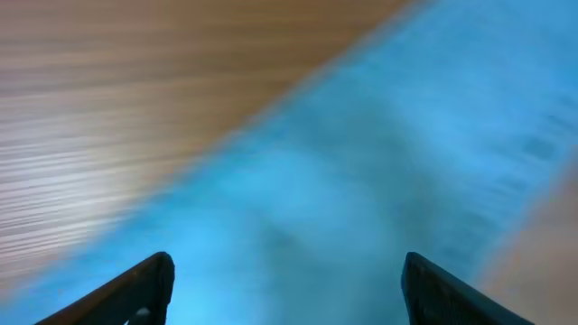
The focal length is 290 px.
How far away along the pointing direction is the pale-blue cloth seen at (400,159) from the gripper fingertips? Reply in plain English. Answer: Approximately 11.2 centimetres.
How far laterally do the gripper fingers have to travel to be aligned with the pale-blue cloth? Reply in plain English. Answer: Roughly 7.7 centimetres right for the pale-blue cloth.
